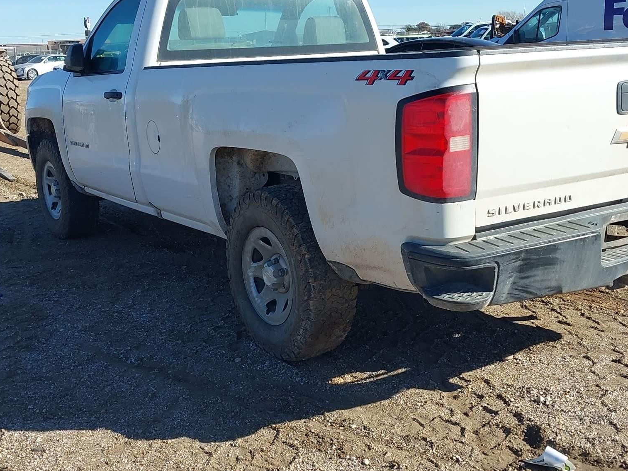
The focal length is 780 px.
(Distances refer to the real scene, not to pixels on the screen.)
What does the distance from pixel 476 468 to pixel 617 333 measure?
65.7 inches

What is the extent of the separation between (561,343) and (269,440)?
5.86 feet

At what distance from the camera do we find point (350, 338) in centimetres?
442

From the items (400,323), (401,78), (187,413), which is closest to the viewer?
(401,78)

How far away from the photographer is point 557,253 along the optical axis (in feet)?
10.6

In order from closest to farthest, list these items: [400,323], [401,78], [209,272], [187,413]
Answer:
[401,78], [187,413], [400,323], [209,272]

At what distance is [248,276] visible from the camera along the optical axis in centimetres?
427

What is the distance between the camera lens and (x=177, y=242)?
21.9 feet

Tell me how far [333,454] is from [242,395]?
2.30 feet

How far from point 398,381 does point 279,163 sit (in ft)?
4.15

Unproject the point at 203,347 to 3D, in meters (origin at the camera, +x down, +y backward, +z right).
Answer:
(0.63, -4.42, -0.63)

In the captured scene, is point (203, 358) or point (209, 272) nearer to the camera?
point (203, 358)

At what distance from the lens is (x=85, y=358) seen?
433 cm

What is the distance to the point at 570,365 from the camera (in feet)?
13.2

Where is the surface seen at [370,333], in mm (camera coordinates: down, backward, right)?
(558, -4461, 318)

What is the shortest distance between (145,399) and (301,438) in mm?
874

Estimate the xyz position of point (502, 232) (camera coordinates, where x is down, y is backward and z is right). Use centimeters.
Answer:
(-1, -328, 78)

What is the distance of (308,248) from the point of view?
12.1ft

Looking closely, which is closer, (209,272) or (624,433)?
(624,433)

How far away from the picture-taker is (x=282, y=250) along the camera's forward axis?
3908 mm

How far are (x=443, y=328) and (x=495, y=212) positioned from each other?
4.57 ft

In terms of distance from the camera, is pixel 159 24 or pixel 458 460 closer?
pixel 458 460

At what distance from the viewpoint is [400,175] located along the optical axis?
3160mm
